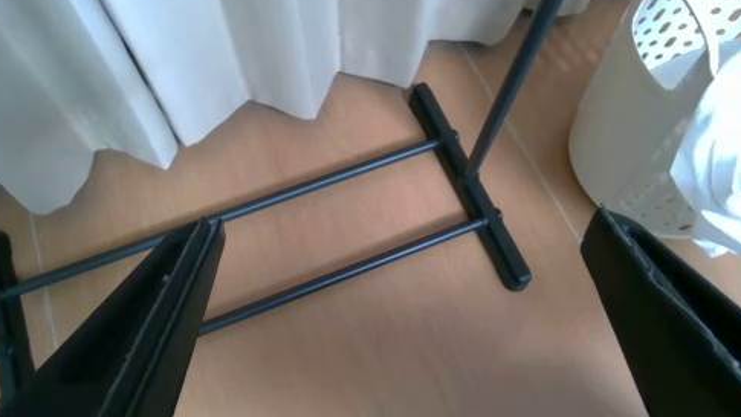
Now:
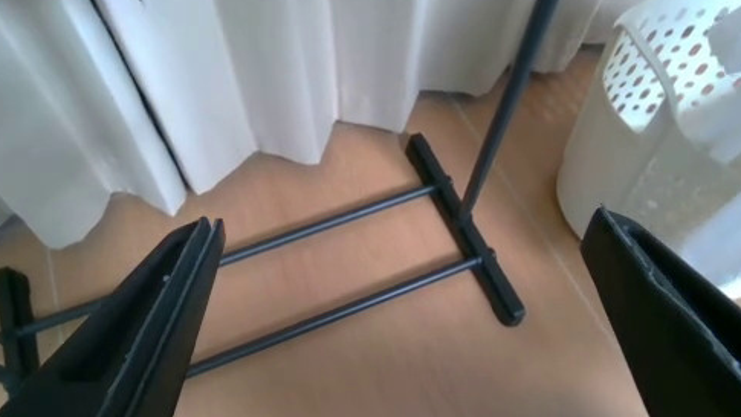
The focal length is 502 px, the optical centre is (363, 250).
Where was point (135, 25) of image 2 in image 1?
out of view
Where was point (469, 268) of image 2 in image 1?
[474, 229]
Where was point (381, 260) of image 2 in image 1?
[381, 220]
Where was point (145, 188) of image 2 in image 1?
[133, 143]
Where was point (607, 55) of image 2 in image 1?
out of view
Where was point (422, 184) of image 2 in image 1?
[426, 138]
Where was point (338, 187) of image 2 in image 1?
[336, 141]
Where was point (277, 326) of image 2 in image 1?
[273, 289]
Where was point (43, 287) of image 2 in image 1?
[25, 247]
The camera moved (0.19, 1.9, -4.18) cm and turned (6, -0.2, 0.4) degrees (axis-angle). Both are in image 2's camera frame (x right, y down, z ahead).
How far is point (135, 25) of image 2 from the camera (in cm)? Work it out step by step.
In image 1: out of view, so can't triangulate
Estimated depth ≈ 57.7 cm
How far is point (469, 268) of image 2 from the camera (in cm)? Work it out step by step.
In image 1: (474, 229)
Lens distortion: small
Without the rotation = (474, 229) rotated by (-6, 0.2, -0.4) degrees = (476, 281)
Parallax in y = 281 - 268 = 13 px
Pixels from centre = 281 - 250 = 31 px
Depth = (focal length * move down - pixels from centre * move ahead) / parallax = (502 * 1.9 - 31 * (-4.18)) / 13 = (953.8 - (-129.58)) / 13 = 1083.38 / 13 = 83.3 cm
